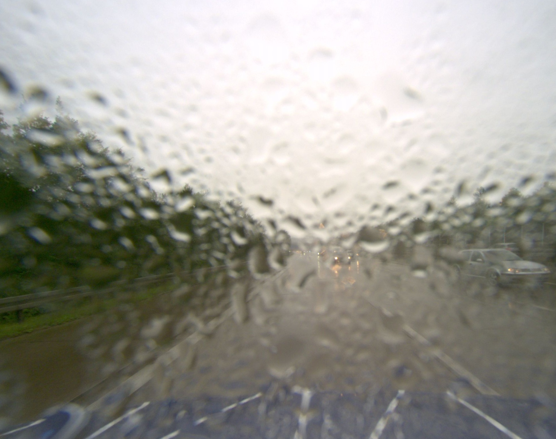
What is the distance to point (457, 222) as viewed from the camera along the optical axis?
65615 mm

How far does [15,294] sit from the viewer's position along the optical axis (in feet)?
32.6

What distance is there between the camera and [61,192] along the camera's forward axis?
16.1 m

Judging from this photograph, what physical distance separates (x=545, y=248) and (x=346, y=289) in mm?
44372

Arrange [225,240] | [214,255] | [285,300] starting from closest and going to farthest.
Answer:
[285,300] → [214,255] → [225,240]

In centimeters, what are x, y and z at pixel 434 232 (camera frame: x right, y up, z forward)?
(4500, -356, 7314)

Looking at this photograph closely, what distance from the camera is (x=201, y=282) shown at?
49.9ft

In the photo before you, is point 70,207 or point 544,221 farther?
point 544,221

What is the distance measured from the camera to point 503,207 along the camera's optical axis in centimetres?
5710

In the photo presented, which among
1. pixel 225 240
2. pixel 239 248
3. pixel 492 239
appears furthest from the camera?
pixel 492 239

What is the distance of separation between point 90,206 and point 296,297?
11.8m

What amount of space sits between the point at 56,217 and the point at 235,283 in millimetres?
8429

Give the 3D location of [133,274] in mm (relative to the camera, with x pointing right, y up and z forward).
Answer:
(-7847, -3167, 15886)

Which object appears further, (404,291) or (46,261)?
(46,261)

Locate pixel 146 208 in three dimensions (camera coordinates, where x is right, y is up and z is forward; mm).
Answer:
(-8824, 570, 20188)

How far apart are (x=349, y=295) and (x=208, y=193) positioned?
2943 centimetres

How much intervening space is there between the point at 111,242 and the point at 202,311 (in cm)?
1181

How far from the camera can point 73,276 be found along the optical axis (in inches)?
528

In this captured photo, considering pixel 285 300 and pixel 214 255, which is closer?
pixel 285 300

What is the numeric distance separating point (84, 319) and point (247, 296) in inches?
192

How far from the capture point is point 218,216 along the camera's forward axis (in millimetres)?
31531

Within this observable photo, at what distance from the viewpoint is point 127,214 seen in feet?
56.7

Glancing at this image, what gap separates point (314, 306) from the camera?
8255 mm
